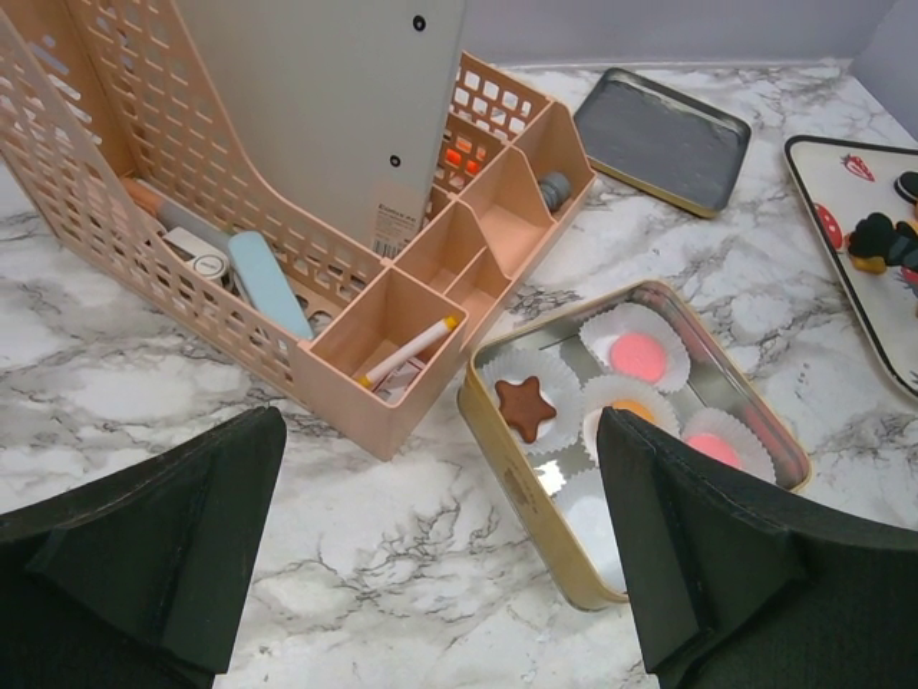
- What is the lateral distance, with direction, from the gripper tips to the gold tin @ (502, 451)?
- Probably 3.2 cm right.
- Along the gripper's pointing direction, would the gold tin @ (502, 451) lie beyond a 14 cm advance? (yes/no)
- No
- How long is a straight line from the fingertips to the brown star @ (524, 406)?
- It's 26.6 cm.
